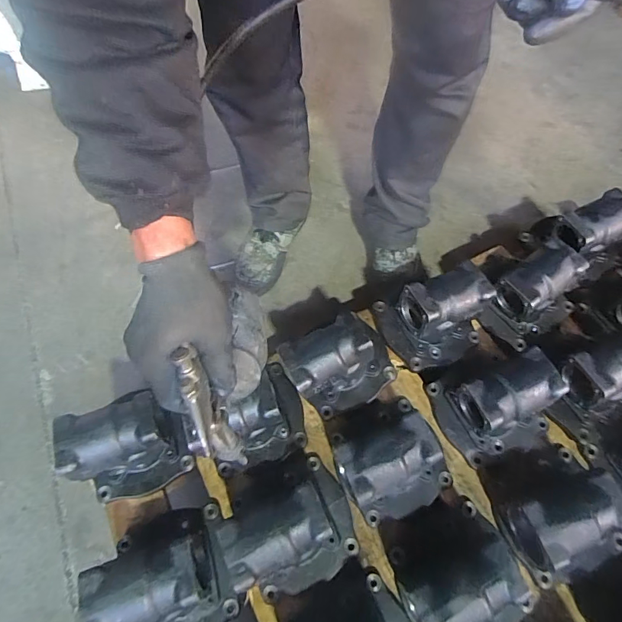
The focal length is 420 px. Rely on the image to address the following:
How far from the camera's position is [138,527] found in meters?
0.594

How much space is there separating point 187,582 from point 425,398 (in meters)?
0.397

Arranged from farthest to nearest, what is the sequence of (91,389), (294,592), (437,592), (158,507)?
1. (91,389)
2. (158,507)
3. (294,592)
4. (437,592)

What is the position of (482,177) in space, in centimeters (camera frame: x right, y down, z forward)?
(42.2, -32.7, 99.2)

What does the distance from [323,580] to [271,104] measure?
66.7cm

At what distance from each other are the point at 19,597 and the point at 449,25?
995 millimetres

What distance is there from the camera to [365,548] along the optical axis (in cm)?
56.4

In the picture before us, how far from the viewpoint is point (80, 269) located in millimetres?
935

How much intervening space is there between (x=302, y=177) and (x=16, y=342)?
659 millimetres

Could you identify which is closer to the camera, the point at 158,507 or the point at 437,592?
the point at 437,592

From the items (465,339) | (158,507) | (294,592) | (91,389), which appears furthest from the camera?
(91,389)

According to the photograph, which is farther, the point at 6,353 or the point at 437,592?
the point at 6,353

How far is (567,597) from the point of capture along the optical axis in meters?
0.524

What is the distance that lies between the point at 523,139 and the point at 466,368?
733mm

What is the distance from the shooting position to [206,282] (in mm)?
348

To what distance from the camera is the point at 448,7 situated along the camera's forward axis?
0.455m

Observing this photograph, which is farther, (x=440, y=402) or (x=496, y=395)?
(x=440, y=402)

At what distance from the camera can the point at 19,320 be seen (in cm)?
88.6

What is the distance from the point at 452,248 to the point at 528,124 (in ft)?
1.599

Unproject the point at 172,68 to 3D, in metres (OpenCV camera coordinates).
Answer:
(-0.103, -0.182, 0.311)

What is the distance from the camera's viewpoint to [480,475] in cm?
59.4

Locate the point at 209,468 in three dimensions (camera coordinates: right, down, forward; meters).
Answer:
(-0.147, 0.230, 0.625)

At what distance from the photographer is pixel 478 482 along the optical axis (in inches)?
23.23
